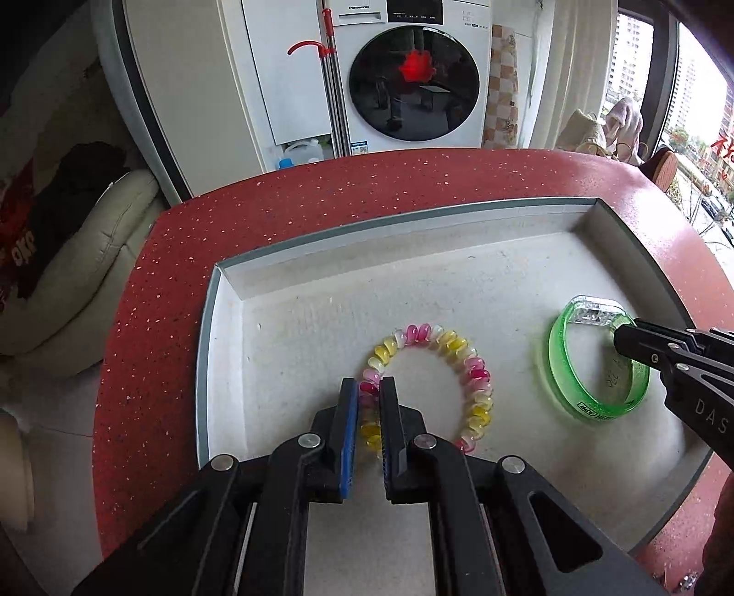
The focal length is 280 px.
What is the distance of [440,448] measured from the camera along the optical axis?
7.0cm

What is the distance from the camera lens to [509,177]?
0.790 feet

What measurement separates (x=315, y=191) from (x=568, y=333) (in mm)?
235

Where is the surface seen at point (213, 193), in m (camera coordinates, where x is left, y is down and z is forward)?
(0.179, -0.137, 0.267)

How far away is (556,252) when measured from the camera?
0.575 ft

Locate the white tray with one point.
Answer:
(294, 275)

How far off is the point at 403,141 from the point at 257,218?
990 mm

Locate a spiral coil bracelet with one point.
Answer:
(431, 385)

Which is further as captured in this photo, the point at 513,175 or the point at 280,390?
the point at 513,175

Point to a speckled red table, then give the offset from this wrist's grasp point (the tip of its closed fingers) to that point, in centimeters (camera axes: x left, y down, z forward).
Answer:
[321, 202], offset (4.2, -13.1, 10.0)

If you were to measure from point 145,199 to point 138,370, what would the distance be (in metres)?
0.755

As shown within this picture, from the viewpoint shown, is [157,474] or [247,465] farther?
[157,474]

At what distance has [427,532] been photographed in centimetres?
9.4

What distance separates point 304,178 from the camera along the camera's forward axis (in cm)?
25.8

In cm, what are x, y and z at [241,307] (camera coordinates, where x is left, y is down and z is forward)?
(8.2, -0.4, 16.8)

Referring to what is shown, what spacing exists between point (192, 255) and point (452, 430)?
0.794 feet

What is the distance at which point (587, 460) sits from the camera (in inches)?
3.88

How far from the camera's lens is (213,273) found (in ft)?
0.466

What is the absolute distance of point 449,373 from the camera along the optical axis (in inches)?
5.24

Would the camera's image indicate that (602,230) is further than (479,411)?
Yes

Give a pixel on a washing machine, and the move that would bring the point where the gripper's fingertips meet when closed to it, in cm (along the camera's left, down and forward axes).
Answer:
(413,78), offset (-15.6, -88.2, 62.0)
